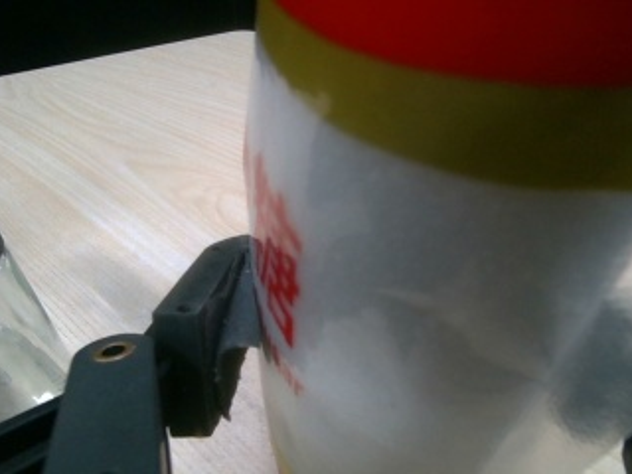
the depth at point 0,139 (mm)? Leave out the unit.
355
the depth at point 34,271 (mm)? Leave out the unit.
225
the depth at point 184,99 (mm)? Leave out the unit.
411
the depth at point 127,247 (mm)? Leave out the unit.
237
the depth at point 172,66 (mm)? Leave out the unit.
496
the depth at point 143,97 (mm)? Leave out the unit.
420
